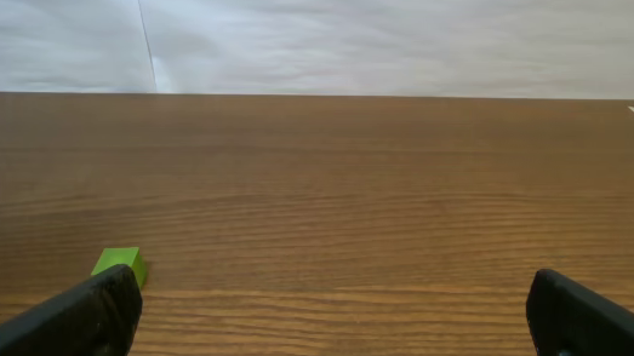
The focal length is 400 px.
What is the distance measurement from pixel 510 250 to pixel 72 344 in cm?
35.9

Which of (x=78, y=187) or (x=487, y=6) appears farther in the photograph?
(x=487, y=6)

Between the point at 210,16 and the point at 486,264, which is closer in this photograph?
the point at 486,264

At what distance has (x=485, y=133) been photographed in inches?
21.42

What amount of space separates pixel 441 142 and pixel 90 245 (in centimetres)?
41.6

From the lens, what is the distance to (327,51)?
1.982 ft

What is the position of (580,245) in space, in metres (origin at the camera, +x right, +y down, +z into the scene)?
(0.247, 0.063, 0.363)

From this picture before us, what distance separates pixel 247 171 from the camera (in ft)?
1.504

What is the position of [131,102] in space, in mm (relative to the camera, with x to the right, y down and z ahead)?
(-281, -115, 607)

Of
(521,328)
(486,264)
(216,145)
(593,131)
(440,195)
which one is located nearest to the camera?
(521,328)

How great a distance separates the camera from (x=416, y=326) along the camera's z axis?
0.953ft

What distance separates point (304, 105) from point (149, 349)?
16.36 inches

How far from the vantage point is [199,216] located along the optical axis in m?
0.393

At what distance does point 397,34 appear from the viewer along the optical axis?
59.1 centimetres

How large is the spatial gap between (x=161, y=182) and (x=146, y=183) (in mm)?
16

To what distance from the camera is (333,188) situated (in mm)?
434

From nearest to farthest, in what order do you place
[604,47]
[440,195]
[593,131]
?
[440,195], [593,131], [604,47]

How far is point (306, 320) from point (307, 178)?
186 mm

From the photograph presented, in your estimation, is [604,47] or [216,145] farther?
[604,47]

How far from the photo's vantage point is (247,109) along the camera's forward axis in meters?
0.592

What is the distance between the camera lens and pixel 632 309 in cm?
30.2

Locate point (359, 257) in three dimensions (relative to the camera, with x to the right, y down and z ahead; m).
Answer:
(0.037, 0.069, 0.347)

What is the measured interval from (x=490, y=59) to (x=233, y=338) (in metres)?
0.560
